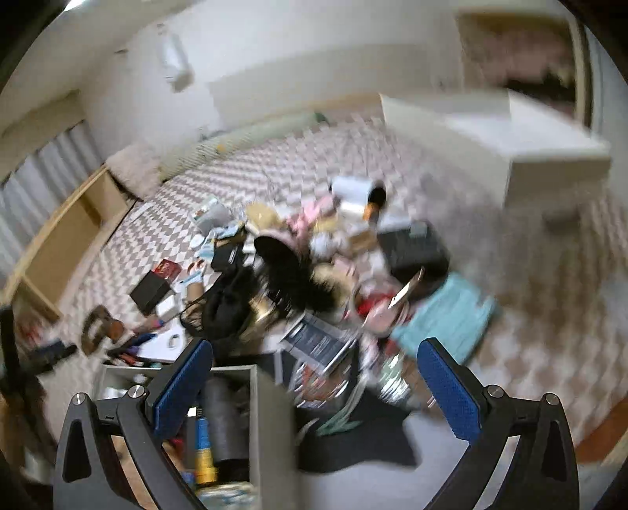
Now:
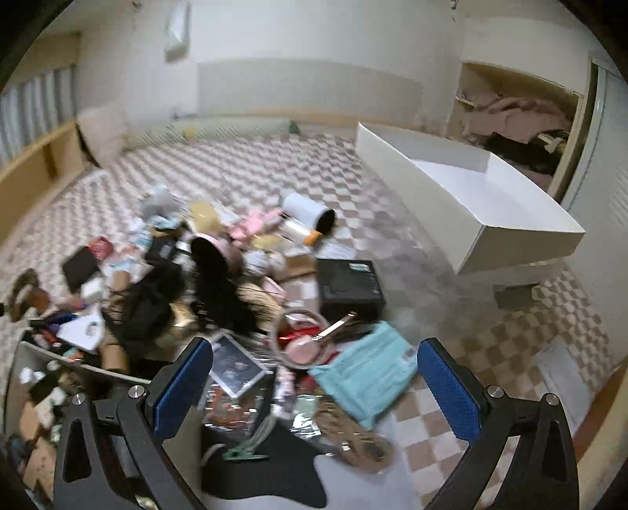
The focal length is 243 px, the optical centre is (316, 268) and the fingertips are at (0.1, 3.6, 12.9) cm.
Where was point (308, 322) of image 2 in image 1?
[380, 291]
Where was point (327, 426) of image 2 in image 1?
[413, 386]
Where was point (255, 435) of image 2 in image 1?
[345, 406]
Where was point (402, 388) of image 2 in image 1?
[479, 336]
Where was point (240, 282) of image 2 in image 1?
[311, 267]
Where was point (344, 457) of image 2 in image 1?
[431, 414]
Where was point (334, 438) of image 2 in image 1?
[421, 398]
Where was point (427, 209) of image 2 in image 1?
[465, 160]
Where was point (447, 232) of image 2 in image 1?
[488, 177]
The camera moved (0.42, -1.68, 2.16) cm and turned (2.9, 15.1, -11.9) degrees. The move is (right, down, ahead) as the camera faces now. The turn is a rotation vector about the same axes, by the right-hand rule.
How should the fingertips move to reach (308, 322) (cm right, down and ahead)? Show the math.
Match in image 1: (380, 291)
Lens distortion: small
With the camera's turn undone = (380, 291) rotated by (-2.9, -15.1, 11.9) degrees = (308, 308)
Shift in y = 308 - 322 = -14 px
Pixels from centre = 308 - 268 = 40 px
Depth = (focal length · move down - pixels from centre · move ahead) / shift = (243 · (-1.68) - 40 · 2.16) / (-14) = (-408.24 - 86.4) / (-14) = -494.64 / (-14) = 35.3 cm
Right of the camera ≈ -1.3 cm
Down from the camera ≈ 8.0 cm
From the fingertips = (right, down, depth) - fingertips = (-1.3, 8.0, 35.3) - (0.1, 3.6, 12.9) = (-1.4, 4.4, 22.4) cm
Between the fingers? no
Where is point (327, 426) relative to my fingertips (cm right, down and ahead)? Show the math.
Match in image 1: (413, 386)
Lens distortion: too large to triangulate
Depth by eye ≈ 24.1 cm
Right of the camera ≈ 1.2 cm
Down from the camera ≈ 18.6 cm
From the fingertips = (right, down, depth) - fingertips = (1.2, 18.6, 24.1) - (0.1, 3.6, 12.9) = (1.1, 15.0, 11.2) cm
Between the fingers? no
